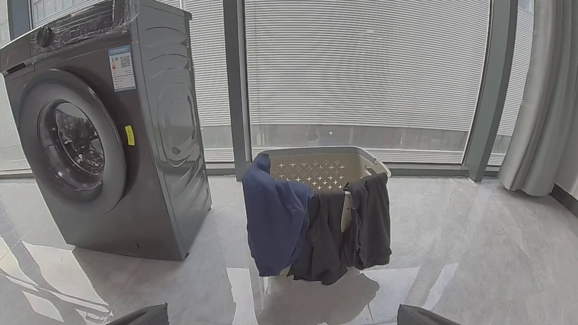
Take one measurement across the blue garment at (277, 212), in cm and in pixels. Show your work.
Physical size ≈ 14.7 cm
Edges: (246, 216), (306, 210)
Apparent size = √((306 − 246)² + (216 − 210)²) = 60 px
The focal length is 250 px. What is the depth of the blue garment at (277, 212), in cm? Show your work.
Distance from the camera = focal length × physical size ÷ apparent size = 250 × 14.7 ÷ 60 = 61.2 cm
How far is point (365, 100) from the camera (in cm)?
128.6
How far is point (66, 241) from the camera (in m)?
0.841
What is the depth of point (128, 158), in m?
0.623
